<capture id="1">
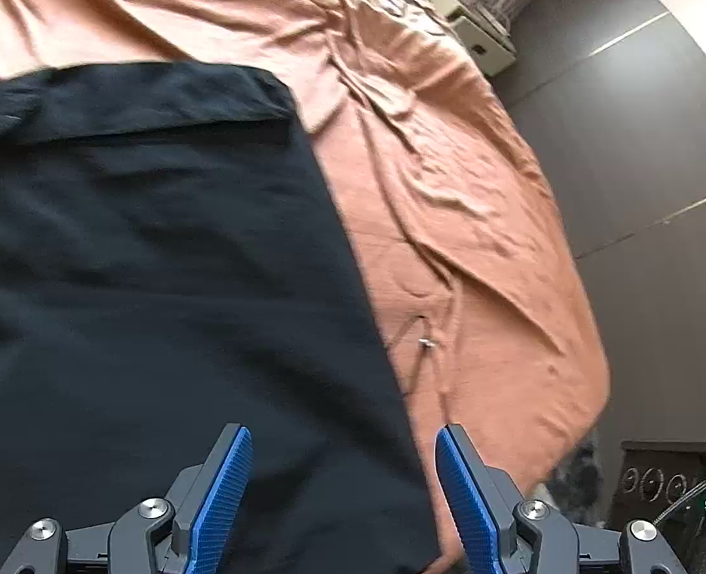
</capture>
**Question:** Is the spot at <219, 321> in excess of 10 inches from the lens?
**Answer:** no

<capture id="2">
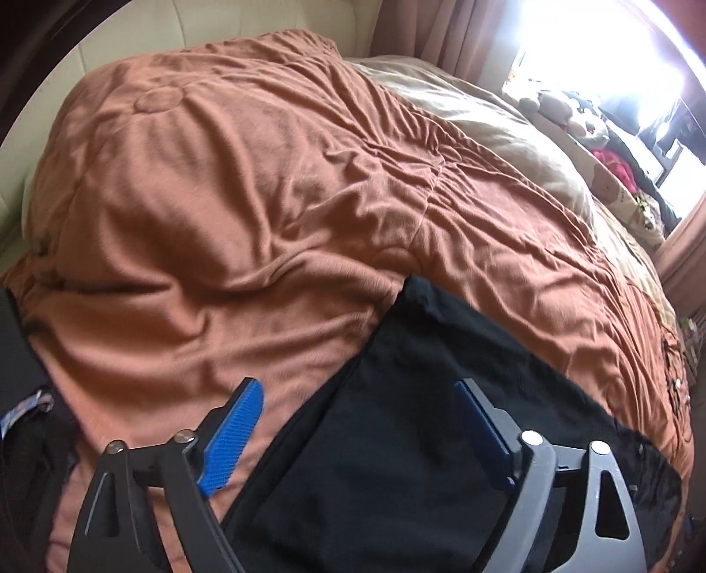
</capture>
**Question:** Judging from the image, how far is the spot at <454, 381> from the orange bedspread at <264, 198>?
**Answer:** 8.9 inches

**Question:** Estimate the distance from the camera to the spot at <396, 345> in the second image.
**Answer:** 8.4 inches

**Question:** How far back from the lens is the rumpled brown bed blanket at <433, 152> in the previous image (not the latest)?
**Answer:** 16.9 inches

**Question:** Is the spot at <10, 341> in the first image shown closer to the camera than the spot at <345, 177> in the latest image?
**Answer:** yes

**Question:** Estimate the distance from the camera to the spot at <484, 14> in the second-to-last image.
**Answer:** 48.5 inches

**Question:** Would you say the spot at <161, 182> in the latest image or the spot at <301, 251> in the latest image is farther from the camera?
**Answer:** the spot at <301, 251> in the latest image

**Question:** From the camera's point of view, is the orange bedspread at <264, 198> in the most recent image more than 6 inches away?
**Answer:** yes

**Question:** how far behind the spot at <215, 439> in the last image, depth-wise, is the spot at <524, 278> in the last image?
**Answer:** 8.2 inches

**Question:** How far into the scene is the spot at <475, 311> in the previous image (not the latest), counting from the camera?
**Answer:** 13.8 inches

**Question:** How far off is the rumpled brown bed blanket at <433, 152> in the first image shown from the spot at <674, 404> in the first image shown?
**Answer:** 51.6 inches

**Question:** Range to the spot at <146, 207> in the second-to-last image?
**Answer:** 6.8 inches

